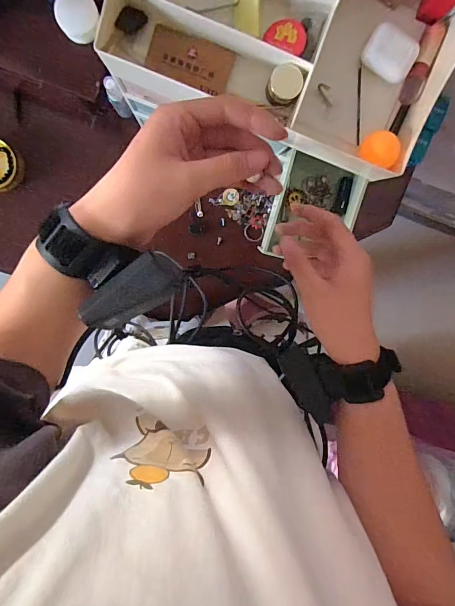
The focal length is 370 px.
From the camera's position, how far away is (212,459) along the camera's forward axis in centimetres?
29.8

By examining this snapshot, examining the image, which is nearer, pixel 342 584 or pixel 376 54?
pixel 342 584

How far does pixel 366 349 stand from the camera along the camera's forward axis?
318mm

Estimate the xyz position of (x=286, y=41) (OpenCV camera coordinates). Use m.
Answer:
(0.059, -0.263, 0.362)

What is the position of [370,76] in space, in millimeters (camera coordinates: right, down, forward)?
(149, -237, 381)

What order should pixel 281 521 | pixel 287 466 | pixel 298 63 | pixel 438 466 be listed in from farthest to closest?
pixel 438 466 → pixel 298 63 → pixel 287 466 → pixel 281 521

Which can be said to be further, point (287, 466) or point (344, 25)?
point (344, 25)

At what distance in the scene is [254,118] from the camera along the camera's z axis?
240 mm

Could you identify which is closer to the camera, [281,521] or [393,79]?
[281,521]

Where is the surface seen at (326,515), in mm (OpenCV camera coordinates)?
(70, 150, 264)

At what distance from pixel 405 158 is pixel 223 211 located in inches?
13.57

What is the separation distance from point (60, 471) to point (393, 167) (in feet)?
1.301

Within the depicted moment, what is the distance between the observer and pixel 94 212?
235mm

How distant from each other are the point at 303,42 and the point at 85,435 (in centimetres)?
41.4

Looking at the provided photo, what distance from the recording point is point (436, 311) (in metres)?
1.919

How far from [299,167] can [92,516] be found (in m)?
0.413

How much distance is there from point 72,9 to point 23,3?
78 mm

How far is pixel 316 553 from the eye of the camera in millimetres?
230

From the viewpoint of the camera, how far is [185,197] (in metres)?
0.244

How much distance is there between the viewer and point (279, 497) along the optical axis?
0.262 metres

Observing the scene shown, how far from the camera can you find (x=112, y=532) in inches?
7.45

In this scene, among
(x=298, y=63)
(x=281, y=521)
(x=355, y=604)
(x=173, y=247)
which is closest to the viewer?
(x=355, y=604)

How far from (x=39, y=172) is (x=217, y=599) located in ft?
2.310
